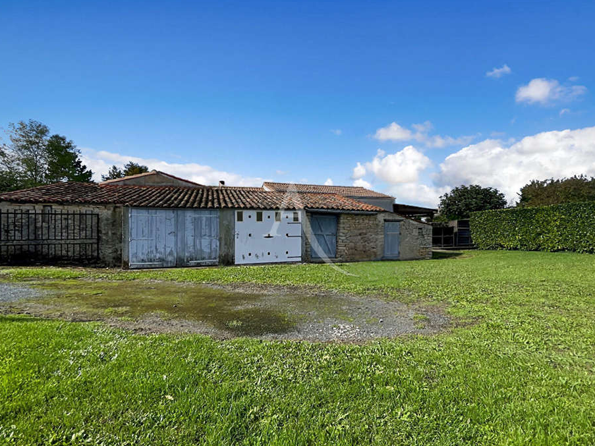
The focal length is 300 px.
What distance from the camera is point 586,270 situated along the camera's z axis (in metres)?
10.0

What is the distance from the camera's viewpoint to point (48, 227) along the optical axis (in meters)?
12.6

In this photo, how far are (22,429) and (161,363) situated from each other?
1139mm

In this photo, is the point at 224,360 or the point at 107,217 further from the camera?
the point at 107,217

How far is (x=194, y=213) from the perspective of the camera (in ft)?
43.8

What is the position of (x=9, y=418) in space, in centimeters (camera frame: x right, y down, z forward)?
(-214, 146, 229)

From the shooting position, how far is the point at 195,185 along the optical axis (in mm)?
26494

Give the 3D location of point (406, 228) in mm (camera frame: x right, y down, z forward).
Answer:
(6302, 332, 16785)

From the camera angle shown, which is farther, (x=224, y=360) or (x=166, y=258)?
(x=166, y=258)

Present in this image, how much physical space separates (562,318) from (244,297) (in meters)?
6.10

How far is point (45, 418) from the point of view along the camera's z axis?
7.45ft

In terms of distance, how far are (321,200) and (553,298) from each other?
37.6ft

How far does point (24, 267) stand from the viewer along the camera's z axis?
1118 centimetres

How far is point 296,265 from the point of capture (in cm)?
1283

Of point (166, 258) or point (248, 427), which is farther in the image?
point (166, 258)

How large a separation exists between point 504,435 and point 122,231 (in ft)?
45.7

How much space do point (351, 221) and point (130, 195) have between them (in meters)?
10.7

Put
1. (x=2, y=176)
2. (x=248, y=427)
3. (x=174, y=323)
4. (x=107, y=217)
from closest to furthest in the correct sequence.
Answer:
(x=248, y=427), (x=174, y=323), (x=107, y=217), (x=2, y=176)

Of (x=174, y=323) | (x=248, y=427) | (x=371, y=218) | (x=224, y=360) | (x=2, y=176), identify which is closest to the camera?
(x=248, y=427)

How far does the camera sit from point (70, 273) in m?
9.88

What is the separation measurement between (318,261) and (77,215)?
1061 centimetres

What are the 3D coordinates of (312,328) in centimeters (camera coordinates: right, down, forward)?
(25, 166, 460)

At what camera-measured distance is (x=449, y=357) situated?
3357 mm
